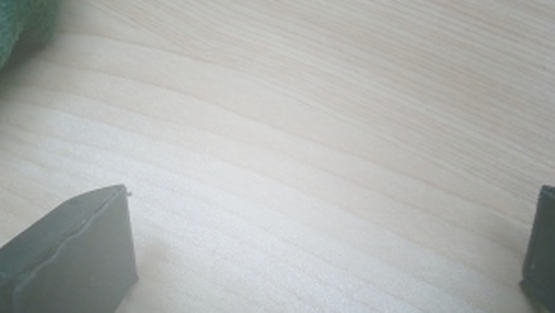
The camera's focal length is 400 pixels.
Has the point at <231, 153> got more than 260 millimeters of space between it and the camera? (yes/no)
no
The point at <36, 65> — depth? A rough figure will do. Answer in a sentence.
The point at <36, 65> lies at roughly 128 millimeters from the camera.
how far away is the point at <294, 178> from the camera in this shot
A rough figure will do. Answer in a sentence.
The camera depth at the point at <294, 178> is 106 millimeters.
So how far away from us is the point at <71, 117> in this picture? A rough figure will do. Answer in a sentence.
From the lens, the point at <71, 117> is about 118 millimeters away.
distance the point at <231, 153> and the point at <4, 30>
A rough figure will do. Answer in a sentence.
The distance separating the point at <231, 153> and the point at <4, 30> is roughly 70 millimeters.
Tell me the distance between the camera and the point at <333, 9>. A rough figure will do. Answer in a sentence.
The point at <333, 9> has a depth from the camera of 137 millimeters.
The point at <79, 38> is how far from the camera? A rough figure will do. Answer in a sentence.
The distance from the camera to the point at <79, 38> is 133 millimeters.
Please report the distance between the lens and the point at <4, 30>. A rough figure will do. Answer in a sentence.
The estimated depth of the point at <4, 30> from the camera is 113 millimeters.
